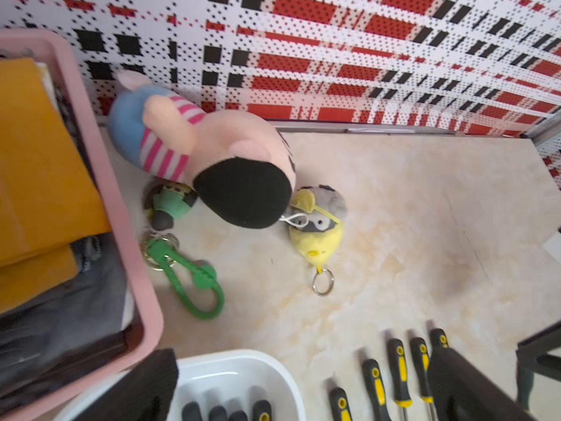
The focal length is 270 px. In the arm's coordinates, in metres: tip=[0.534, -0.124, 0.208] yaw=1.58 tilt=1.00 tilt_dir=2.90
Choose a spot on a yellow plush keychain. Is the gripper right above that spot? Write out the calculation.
Yellow plush keychain: at (317, 204)
Going straight down, the gripper lands at: (238, 362)
Error right in the picture ≈ 0.071 m
Error up in the picture ≈ 0.139 m
Picture right, in the arm's axes = (cos(yaw), sin(yaw)) = (cos(1.58), sin(1.58)) = (-0.009, 1.000)
Picture up, in the arm's axes = (-sin(yaw), cos(yaw)) = (-1.000, -0.009)
Move = error right · picture right + error up · picture up = 0.071 · (-0.009, 1.000) + 0.139 · (-1.000, -0.009) = (-0.140, 0.070) m
Target = tip + move = (0.534, -0.124) + (-0.140, 0.070) = (0.394, -0.054) m
Distance to move = √((-0.140)² + 0.070²) = 0.157 m
Lined up (within 0.02 m)? 0.157 ≥ 0.02, so no
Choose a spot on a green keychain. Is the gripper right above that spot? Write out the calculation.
Green keychain: at (160, 252)
Going straight down, the gripper lands at: (238, 362)
Error right in the picture ≈ -0.073 m
Error up in the picture ≈ 0.087 m
Picture right, in the arm's axes = (cos(yaw), sin(yaw)) = (cos(1.58), sin(1.58)) = (-0.009, 1.000)
Picture up, in the arm's axes = (-sin(yaw), cos(yaw)) = (-1.000, -0.009)
Move = error right · picture right + error up · picture up = -0.073 · (-0.009, 1.000) + 0.087 · (-1.000, -0.009) = (-0.086, -0.074) m
Target = tip + move = (0.534, -0.124) + (-0.086, -0.074) = (0.448, -0.198) m
Distance to move = √((-0.086)² + (-0.074)²) = 0.113 m
Lined up (within 0.02 m)? 0.113 ≥ 0.02, so no
